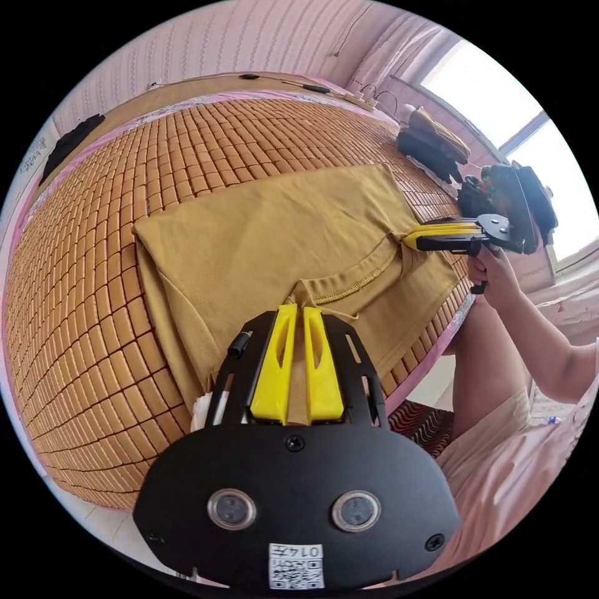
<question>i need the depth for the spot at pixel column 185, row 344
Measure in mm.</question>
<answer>The spot at pixel column 185, row 344 has a depth from the camera of 157 millimeters.</answer>
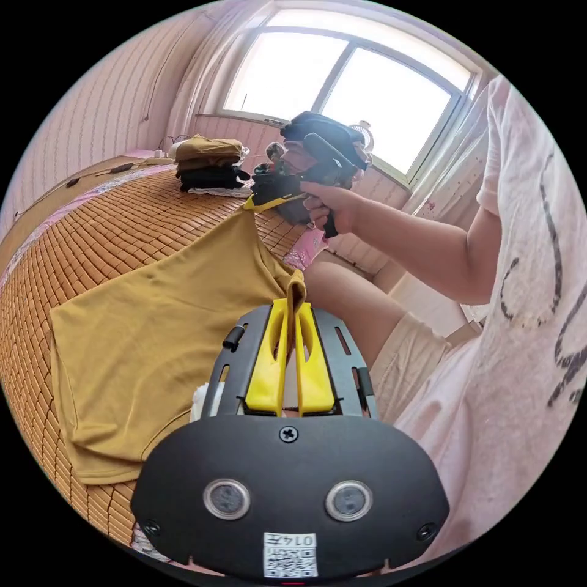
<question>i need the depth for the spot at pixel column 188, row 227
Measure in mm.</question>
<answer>The spot at pixel column 188, row 227 has a depth from the camera of 409 millimeters.</answer>
